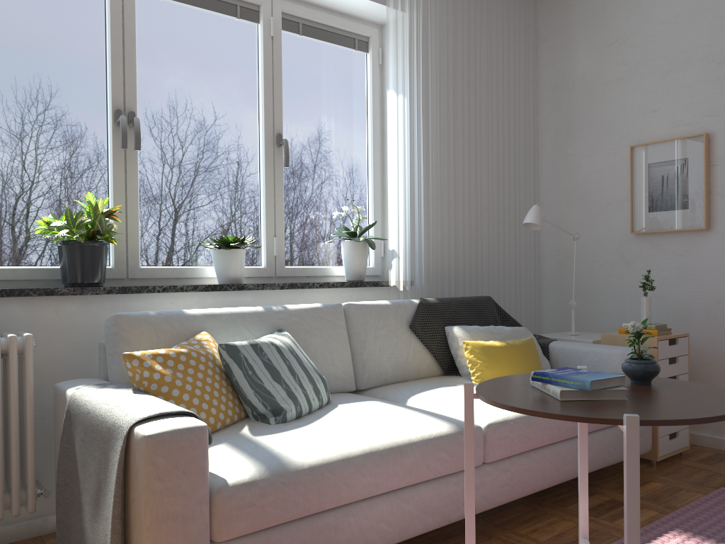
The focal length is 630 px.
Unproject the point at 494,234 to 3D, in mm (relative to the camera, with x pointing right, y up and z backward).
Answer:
(823, 305, -3915)

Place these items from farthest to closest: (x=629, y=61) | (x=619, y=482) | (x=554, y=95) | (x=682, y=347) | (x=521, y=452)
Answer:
(x=554, y=95) > (x=629, y=61) > (x=682, y=347) > (x=619, y=482) > (x=521, y=452)

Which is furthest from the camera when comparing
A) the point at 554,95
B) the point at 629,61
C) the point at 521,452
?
the point at 554,95

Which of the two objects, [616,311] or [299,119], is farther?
[616,311]

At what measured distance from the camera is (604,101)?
3918mm

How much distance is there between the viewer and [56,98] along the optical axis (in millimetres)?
2654

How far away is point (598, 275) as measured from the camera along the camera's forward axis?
3.97 m

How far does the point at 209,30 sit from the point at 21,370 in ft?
5.98

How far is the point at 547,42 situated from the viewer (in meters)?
4.24

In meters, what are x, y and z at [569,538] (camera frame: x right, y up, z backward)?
(0.75, -0.93, -2.29)

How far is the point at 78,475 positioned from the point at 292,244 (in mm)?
1755

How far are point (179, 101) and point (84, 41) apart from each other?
46 cm

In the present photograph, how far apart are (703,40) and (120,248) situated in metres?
3.25

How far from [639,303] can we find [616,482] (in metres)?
1.27

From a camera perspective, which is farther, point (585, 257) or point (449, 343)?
point (585, 257)

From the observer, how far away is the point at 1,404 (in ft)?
6.93

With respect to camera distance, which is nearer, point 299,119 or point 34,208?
point 34,208

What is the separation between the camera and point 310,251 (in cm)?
345

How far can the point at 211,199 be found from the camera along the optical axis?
3088mm

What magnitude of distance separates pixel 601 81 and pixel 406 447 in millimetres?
2947

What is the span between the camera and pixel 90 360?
8.20 feet

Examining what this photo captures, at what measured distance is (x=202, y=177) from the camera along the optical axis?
3.06m

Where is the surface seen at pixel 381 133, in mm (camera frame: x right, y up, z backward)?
(111, 887, -3726)
